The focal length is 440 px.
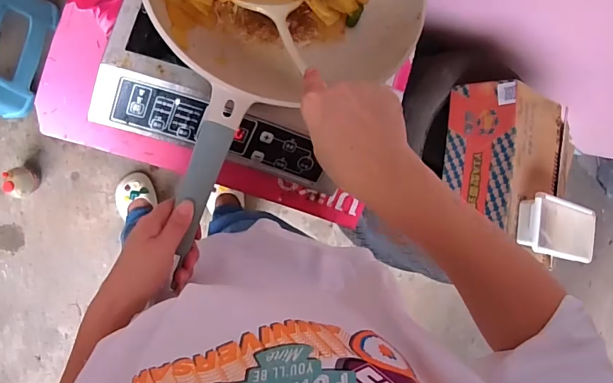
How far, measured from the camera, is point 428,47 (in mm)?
1042

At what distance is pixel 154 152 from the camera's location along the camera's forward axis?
0.59 meters

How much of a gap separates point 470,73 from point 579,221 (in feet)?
1.59

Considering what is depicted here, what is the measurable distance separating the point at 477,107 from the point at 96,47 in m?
0.82

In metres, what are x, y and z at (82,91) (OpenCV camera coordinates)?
(-0.309, -0.154, 0.554)

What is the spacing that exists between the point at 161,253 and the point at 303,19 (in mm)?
351

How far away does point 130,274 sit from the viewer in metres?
0.35

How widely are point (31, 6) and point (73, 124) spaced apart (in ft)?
1.91

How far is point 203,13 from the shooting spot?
18.80 inches

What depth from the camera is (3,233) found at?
1.13 m

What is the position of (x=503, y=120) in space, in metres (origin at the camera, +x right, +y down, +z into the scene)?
(0.449, -0.173, 0.911)

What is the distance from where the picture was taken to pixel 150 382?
0.797 ft

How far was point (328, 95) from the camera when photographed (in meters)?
0.33

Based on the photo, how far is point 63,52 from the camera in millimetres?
529

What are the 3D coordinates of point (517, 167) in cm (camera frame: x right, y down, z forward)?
(46.5, -6.9, 87.9)

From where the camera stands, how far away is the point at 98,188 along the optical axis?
1.22 meters
